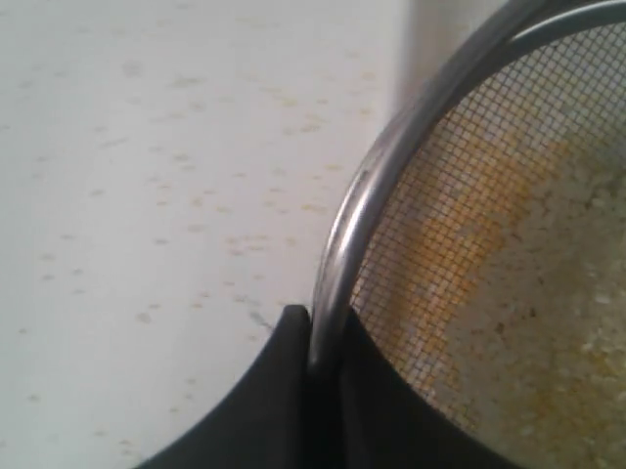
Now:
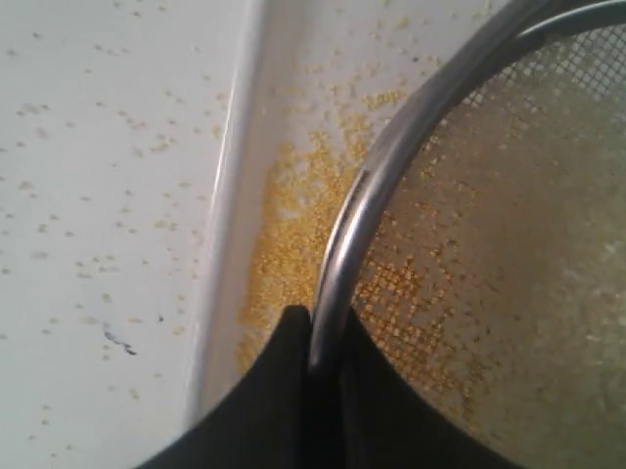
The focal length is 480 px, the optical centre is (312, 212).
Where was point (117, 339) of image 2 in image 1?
[265, 321]
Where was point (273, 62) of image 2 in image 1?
[432, 39]
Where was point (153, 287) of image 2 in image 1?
[298, 269]
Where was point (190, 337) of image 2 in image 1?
hidden
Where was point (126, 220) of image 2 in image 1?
[276, 200]
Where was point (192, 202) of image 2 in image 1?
[340, 185]
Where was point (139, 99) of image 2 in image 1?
[294, 78]
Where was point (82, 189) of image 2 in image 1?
[236, 167]
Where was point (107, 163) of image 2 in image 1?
[260, 143]
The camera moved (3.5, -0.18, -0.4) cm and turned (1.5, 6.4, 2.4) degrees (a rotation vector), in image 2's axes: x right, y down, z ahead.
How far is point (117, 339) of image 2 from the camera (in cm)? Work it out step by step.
In image 1: (265, 321)
Lens distortion: small
With the camera's turn undone = (265, 321) rotated by (-1.5, -6.4, -2.4) degrees = (215, 339)
Disparity in x = 215 − 117 = 98 px
Pixels from centre = 215 − 312 = -97 px
Depth = (focal length × move right − pixels from centre × move ahead) ÷ disparity = (480 × 3.5 − (-97) × (-0.4)) ÷ 98 = (1680 − 38.8) ÷ 98 = 1641.2 ÷ 98 = 16.7 cm
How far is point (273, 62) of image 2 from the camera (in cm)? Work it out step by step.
In image 1: (432, 39)
Lens distortion: small
With the camera's turn undone = (432, 39) rotated by (-1.5, -6.4, -2.4) degrees = (369, 53)
Disparity in x = 369 − 273 = 96 px
Pixels from centre = 369 − 312 = 57 px
Depth = (focal length × move right − pixels from centre × move ahead) ÷ disparity = (480 × 3.5 − 57 × (-0.4)) ÷ 96 = (1680 − (-22.8)) ÷ 96 = 1702.8 ÷ 96 = 17.7 cm
